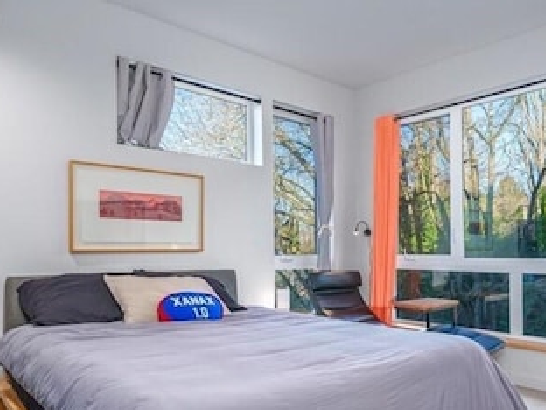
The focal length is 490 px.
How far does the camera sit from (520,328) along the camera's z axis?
3541 millimetres

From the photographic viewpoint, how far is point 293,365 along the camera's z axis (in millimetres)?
1804

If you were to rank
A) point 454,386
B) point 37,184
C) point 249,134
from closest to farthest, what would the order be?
point 454,386 < point 37,184 < point 249,134

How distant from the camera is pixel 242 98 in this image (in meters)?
4.32

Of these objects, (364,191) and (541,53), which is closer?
(541,53)

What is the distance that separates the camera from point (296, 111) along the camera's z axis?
186 inches

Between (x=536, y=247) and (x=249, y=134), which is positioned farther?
(x=249, y=134)

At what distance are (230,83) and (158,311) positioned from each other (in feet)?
6.60

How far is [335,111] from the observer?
195 inches

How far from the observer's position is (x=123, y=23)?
3.67 metres

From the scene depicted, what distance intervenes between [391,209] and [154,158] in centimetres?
212

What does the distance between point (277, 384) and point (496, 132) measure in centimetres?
319

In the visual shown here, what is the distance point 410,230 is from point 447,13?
78.0 inches

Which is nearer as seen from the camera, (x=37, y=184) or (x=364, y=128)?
(x=37, y=184)

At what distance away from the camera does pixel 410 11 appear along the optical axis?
3371 mm

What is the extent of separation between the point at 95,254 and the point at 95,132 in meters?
0.81

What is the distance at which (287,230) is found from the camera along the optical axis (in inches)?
180

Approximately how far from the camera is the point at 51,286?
3009 millimetres

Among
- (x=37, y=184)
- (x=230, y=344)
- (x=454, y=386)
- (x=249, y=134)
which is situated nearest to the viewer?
(x=454, y=386)

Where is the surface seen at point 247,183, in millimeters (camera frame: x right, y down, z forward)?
(-176, -172, 4165)

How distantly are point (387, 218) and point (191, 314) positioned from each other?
2.24m

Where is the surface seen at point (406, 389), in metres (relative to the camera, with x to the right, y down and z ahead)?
(0.50, 0.69, 1.72)

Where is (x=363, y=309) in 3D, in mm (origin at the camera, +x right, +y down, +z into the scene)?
(824, 938, 4247)
